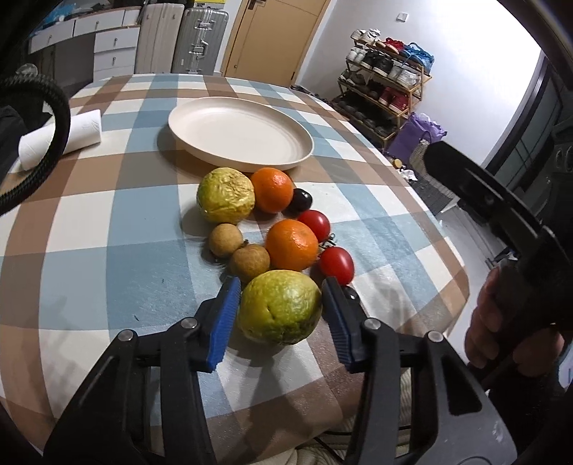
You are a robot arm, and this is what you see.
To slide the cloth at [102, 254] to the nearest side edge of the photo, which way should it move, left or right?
left
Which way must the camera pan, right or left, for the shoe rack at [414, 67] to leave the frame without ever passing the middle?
left
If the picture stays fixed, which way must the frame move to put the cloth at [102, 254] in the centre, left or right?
left
